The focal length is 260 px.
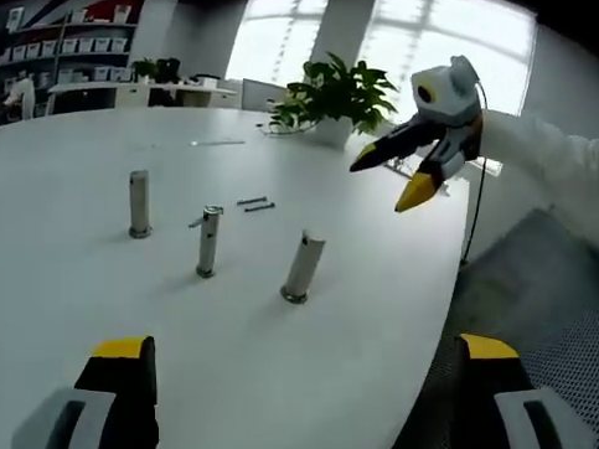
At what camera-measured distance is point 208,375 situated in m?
0.14

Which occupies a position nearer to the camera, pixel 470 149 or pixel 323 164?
pixel 470 149

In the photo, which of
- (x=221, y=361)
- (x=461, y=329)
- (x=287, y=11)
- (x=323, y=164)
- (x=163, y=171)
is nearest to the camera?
(x=221, y=361)

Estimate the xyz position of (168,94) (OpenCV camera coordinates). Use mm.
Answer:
(-1929, -1906, 3164)

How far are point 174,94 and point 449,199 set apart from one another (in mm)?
3887

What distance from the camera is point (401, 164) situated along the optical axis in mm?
1098

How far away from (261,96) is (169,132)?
1263mm

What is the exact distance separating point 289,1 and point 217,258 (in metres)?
4.00

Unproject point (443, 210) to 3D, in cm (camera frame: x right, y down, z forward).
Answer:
(39.8, -4.0, 64.9)

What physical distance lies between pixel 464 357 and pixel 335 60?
3.310 ft

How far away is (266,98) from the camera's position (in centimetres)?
170.7

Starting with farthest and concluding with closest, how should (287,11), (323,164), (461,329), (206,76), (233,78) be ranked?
(233,78) → (206,76) → (287,11) → (323,164) → (461,329)

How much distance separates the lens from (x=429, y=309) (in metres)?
0.26

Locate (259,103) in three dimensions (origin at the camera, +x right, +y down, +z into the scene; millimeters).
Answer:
(-277, -847, 1686)

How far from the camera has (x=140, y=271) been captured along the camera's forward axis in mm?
195

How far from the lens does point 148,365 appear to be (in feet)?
0.24

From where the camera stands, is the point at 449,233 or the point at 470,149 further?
the point at 449,233

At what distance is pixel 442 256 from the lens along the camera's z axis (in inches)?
15.20

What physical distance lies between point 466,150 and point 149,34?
17.956 feet

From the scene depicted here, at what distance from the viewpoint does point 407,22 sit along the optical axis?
1.93 metres

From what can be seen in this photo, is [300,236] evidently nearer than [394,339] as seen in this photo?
No

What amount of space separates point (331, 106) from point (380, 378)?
2.897 feet

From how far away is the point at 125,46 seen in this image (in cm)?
307.5
